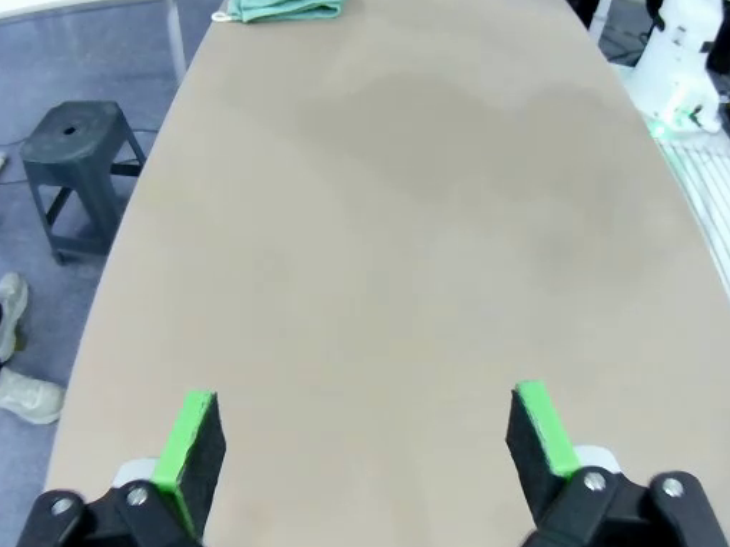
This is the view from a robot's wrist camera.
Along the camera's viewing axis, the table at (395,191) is 49.1 cm out.
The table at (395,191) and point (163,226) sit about 22.1 cm from each other.
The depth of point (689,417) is 36.4 cm.
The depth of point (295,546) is 30.2 cm.
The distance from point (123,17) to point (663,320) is 299.8 cm.
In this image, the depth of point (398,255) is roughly 44.6 cm.
